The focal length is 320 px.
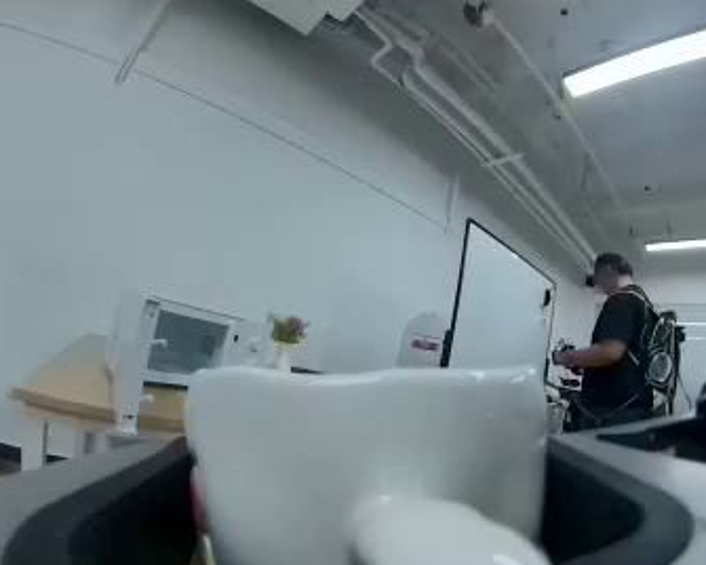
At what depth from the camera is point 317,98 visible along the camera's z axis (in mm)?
2144

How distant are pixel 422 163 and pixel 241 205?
5.503 feet

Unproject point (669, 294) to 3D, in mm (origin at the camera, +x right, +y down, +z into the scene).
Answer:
(5069, 180, 3763)

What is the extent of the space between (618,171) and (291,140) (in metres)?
4.090

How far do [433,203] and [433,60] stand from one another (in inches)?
50.90

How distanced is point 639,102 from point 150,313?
4.028 meters

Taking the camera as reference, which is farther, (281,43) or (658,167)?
(658,167)

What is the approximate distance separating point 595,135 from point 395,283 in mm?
3009

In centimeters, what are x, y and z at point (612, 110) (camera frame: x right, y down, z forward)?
(264.7, -180.0, 245.7)

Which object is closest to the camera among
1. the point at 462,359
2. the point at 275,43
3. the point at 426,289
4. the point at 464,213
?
the point at 462,359

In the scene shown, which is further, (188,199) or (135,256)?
(188,199)

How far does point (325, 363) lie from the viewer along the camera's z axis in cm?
208.1

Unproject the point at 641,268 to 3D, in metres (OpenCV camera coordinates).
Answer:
(4.862, -0.243, 4.189)

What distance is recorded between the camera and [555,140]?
3250 mm

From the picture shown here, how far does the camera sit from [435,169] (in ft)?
9.169

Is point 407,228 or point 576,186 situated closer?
point 407,228

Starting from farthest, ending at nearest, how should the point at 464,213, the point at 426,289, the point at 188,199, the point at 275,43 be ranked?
1. the point at 464,213
2. the point at 426,289
3. the point at 275,43
4. the point at 188,199

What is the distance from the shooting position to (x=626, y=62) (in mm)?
1294

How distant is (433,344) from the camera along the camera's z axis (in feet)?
7.510

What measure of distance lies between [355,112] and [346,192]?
69.5 centimetres

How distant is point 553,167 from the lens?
137.08 inches

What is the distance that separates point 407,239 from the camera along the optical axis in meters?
2.548

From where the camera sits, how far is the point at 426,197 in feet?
8.879
